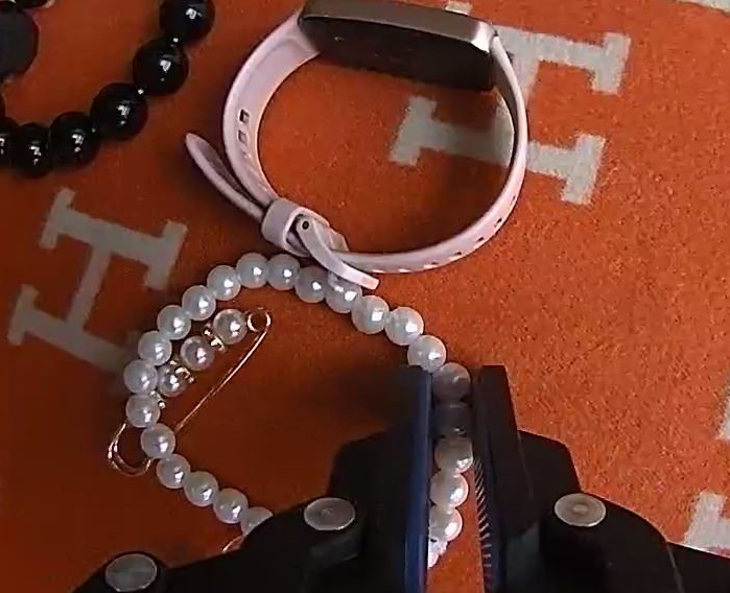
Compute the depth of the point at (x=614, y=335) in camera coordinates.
4.9in.
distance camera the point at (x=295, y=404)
5.5in.
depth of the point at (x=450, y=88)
5.6in.
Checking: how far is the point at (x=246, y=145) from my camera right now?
5.4in.
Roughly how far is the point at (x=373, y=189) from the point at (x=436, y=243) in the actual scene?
0.8in.
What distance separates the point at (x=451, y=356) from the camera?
5.2in.
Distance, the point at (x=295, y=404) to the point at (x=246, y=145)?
2.3in.
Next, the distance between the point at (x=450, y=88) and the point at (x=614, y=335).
2.6in.
